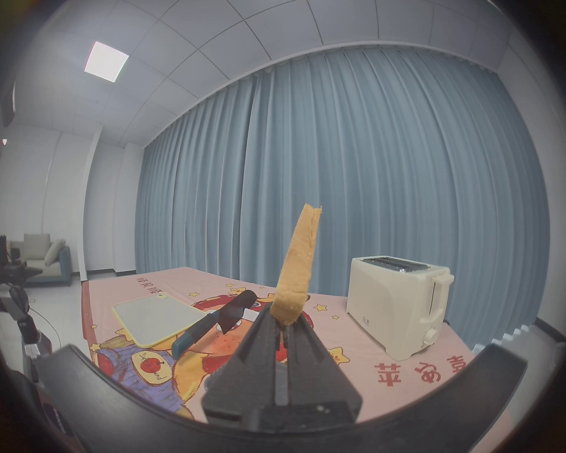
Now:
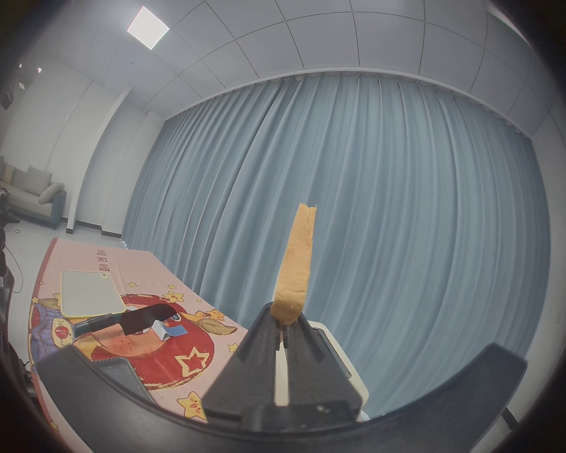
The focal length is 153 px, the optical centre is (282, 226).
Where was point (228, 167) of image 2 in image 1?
[230, 169]
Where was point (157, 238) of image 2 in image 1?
[177, 260]
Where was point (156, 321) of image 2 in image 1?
[245, 310]
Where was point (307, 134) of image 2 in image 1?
[297, 119]
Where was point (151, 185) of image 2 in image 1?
[153, 213]
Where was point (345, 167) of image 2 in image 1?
[342, 140]
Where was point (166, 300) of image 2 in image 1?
[235, 295]
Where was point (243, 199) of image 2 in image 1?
[256, 194]
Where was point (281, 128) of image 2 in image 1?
[271, 120]
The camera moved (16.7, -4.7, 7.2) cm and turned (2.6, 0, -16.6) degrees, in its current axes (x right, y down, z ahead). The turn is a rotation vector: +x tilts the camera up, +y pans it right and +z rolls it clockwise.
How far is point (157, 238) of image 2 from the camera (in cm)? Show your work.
Match in image 1: (177, 260)
Lens distortion: too large to triangulate
Estimated depth ≈ 157.1 cm
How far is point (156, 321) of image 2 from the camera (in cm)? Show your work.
Match in image 1: (245, 310)
Lens distortion: too large to triangulate
Estimated depth ≈ 27.9 cm
